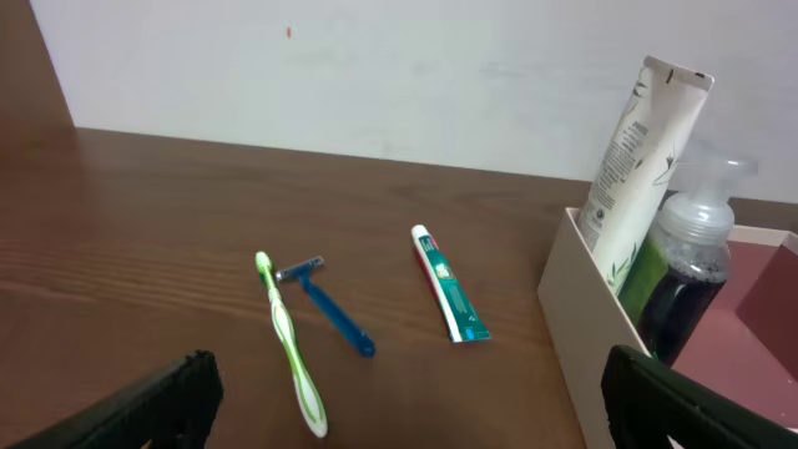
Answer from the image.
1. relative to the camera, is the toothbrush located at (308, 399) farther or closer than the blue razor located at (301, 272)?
closer
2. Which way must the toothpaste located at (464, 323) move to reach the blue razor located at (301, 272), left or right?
left
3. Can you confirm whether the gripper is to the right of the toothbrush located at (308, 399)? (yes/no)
Yes
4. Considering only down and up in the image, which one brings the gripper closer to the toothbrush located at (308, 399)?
down
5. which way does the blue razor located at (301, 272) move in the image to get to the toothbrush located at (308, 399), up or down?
down
